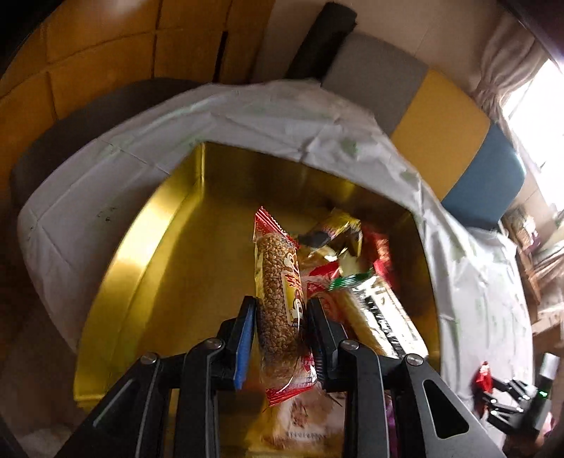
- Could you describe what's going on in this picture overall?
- A black gripper is at a slim, clear-and-red packet filled with small brown pieces, above an open container with a gold-coloured interior. Several other colourful packets lie inside the container, which rests on a pale cloth. Behind it are a tufted orange-brown surface and a cushion-like object with grey, yellow and blue bands.
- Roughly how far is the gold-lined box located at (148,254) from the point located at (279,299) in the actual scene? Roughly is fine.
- 13 cm
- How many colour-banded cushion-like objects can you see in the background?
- There is one.
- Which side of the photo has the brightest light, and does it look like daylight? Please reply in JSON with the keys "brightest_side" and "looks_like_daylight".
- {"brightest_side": "right", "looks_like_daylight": true}
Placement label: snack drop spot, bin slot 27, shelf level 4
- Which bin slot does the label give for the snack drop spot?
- The label gives bin slot 27.
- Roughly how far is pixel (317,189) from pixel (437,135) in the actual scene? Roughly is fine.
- 84 cm
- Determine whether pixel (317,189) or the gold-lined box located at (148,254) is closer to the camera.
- the gold-lined box located at (148,254)
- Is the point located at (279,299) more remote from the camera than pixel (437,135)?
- no
